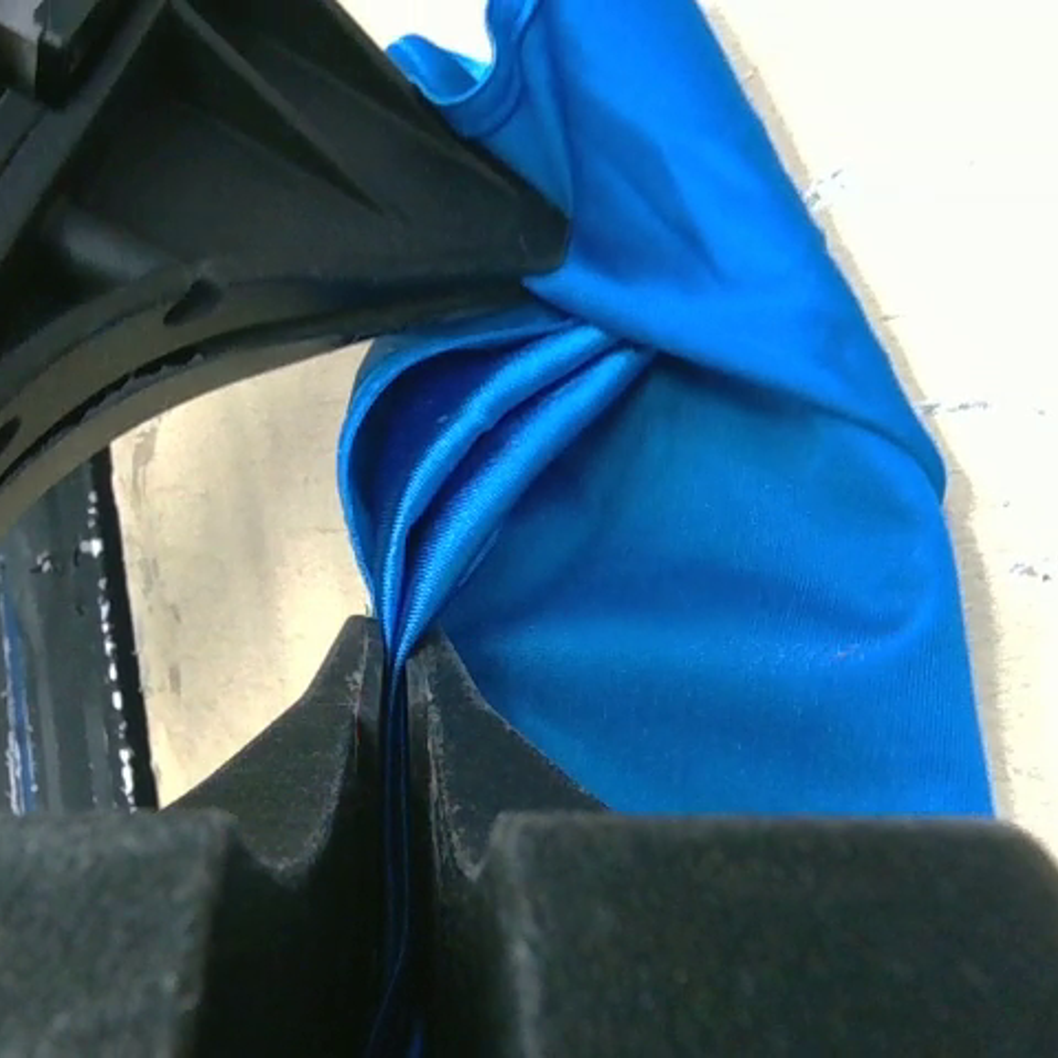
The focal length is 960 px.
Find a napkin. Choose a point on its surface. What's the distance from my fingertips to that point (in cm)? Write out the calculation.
Where the fingertips would meet: pixel (395, 643), depth ~ 15.0 cm
Napkin: pixel (710, 552), depth ~ 15.2 cm
Ahead = object depth - fingertip depth = 15.2 - 15.0 = 0.2 cm
Right of the fingertips ~ 5.0 cm
Down from the fingertips ~ -1.4 cm
Distance = sqrt(ahead**2 + right**2 + down**2) = sqrt(0.2**2 + 5.0**2 + (-1.4)**2) = 5.2 cm
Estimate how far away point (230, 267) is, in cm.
13.1
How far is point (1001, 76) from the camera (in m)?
0.142
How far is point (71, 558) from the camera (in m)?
0.323
